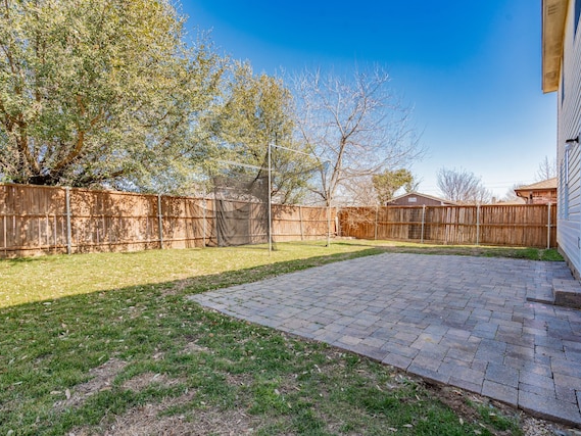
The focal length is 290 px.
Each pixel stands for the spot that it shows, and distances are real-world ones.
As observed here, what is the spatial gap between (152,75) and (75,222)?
4.02 metres

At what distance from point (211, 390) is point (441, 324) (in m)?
2.10

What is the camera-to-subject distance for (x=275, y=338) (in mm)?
2411

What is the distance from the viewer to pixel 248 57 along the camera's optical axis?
11.8 meters

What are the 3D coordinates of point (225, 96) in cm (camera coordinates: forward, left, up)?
(932, 203, 381)

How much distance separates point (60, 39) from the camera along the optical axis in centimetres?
600

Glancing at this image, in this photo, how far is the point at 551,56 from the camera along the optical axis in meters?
7.04

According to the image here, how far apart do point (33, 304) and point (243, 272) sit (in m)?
2.84

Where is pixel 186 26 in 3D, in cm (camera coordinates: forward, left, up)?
(799, 277, 514)

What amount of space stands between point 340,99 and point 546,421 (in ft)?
40.1

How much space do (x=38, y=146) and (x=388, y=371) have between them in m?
8.73

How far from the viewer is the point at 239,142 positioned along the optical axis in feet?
35.4

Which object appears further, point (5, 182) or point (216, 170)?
point (216, 170)

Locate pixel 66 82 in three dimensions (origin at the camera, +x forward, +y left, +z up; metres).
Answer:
(5.94, 4.36, 2.66)

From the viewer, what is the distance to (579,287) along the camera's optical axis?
330 centimetres

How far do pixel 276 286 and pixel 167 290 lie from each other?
4.77 ft

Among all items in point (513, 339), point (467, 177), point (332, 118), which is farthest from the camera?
point (467, 177)

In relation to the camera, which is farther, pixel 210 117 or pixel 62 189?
pixel 210 117

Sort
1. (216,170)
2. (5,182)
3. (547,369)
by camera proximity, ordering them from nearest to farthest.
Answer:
(547,369) → (5,182) → (216,170)

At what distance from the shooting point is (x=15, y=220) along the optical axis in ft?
21.3

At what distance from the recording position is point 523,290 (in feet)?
12.6

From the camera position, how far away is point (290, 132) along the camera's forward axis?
12851 mm

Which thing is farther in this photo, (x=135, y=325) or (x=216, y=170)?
(x=216, y=170)
